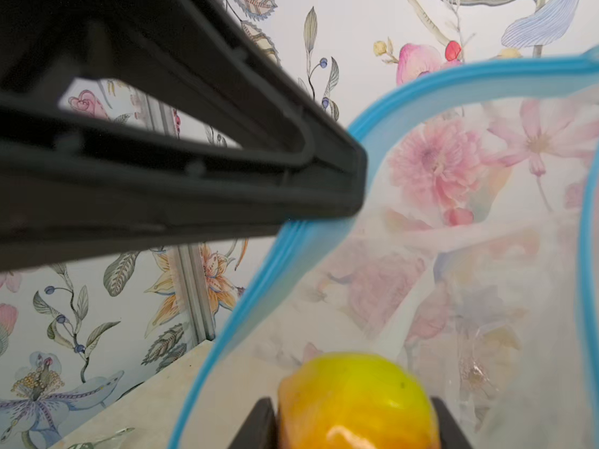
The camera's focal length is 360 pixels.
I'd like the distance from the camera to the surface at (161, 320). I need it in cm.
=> ~73.7 centimeters
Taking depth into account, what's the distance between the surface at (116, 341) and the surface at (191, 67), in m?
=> ~0.701 meters
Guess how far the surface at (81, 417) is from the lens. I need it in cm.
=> ~64.9 centimeters
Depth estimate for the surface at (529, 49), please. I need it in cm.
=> ~32.4 centimeters
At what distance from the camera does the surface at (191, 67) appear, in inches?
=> ~3.0 inches
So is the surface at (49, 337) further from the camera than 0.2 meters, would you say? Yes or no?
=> yes
